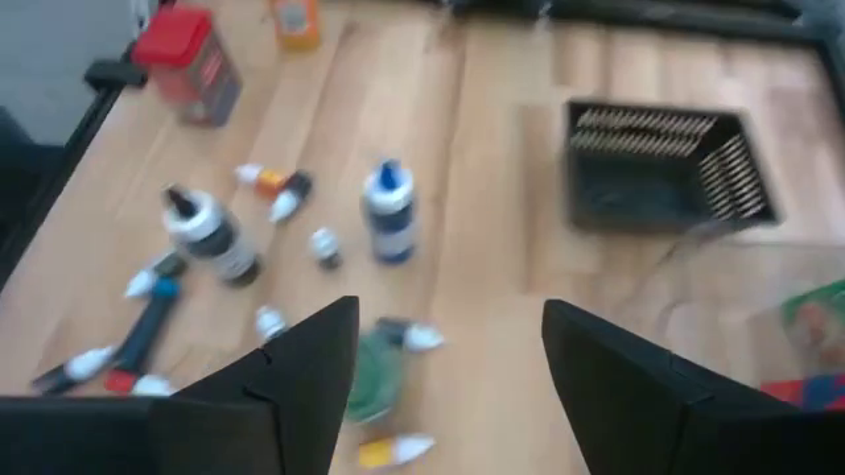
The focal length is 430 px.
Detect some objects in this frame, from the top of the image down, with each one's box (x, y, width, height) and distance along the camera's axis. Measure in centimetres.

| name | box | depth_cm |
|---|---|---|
| red container | [132, 7, 110, 118] | 33.7 |
| black plastic basket | [564, 100, 214, 132] | 39.7 |
| white bottle with blue cap | [363, 160, 53, 104] | 27.2 |
| small glue tube | [235, 164, 54, 35] | 36.1 |
| small glue tube | [269, 172, 44, 51] | 36.2 |
| white bottle with black cap | [164, 185, 96, 101] | 25.9 |
| small glue tube | [310, 227, 32, 43] | 32.0 |
| small glue tube | [124, 249, 63, 49] | 33.0 |
| green and red package | [780, 281, 65, 94] | 31.5 |
| small glue tube | [255, 306, 32, 36] | 31.2 |
| small glue tube | [375, 317, 70, 35] | 31.2 |
| small glue tube | [32, 346, 83, 50] | 29.4 |
| small glue tube | [129, 375, 47, 22] | 29.1 |
| small glue tube | [359, 434, 75, 36] | 27.8 |

